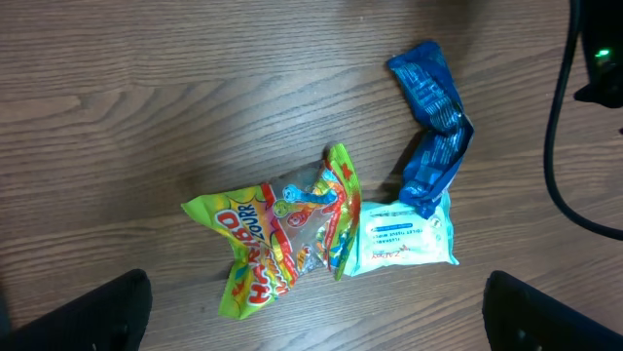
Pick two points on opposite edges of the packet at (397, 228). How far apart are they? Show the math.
True size: about 6.6 cm
Edge pixels: (394, 202), (401, 264)
Size in the image = sqrt((401 - 394)^2 + (264 - 202)^2) = 62 px
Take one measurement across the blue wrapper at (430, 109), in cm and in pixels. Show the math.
True size: about 16.8 cm
Edge pixels: (425, 42), (439, 202)
Size in the image = sqrt((439 - 425)^2 + (202 - 42)^2) = 161 px
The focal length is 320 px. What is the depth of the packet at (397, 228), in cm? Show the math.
Depth = focal length * true size / size in the image = 320 * 6.6 / 62 = 34.1 cm
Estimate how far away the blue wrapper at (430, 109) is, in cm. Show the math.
Depth = focal length * true size / size in the image = 320 * 16.8 / 161 = 33.4 cm
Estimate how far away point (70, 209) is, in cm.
29.7
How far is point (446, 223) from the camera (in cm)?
34.5
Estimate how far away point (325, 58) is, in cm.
32.5
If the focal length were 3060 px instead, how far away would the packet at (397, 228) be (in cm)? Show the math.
Depth = focal length * true size / size in the image = 3060 * 6.6 / 62 = 325.7 cm
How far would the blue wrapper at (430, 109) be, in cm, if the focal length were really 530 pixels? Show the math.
Depth = focal length * true size / size in the image = 530 * 16.8 / 161 = 55.3 cm
